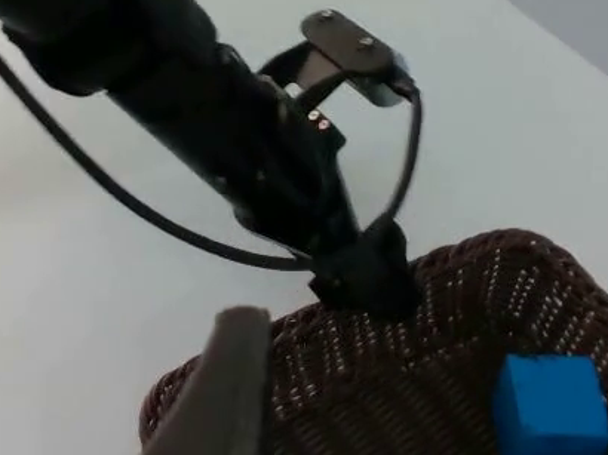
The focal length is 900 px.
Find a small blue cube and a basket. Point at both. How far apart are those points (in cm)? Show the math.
Small blue cube: at (549, 399), depth ≈ 52.3 cm
Basket: at (361, 384), depth ≈ 58.8 cm
Offset across the image ≈ 10.0 cm
Depth offset = 58.8 - 52.3 = 6.5 cm
Straight-line distance = √(offset across the image² + depth offset²) = √(10.0² + 6.5²) = 11.9 cm
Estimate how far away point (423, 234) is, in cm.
69.5
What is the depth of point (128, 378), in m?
0.603
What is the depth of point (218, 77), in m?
0.418
